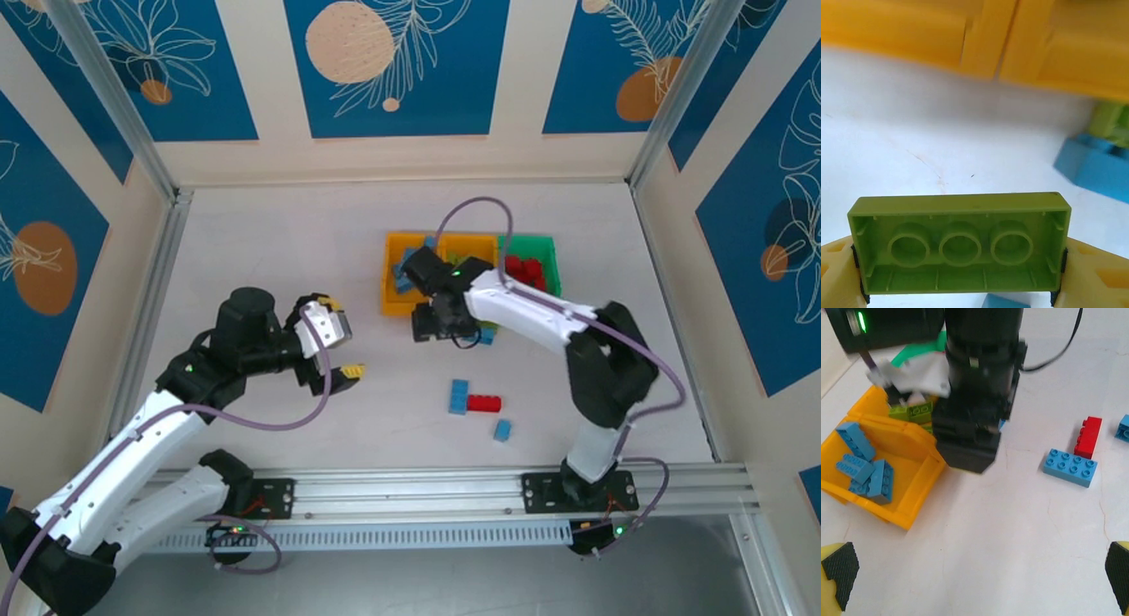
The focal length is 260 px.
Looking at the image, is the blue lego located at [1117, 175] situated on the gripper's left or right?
For the blue lego located at [1117, 175], it's right.

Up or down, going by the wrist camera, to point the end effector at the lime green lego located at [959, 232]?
I'd say up.

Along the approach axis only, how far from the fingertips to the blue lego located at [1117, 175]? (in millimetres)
38 millimetres or so.

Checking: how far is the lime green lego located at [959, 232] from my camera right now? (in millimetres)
It's roughly 79 millimetres from the lens.

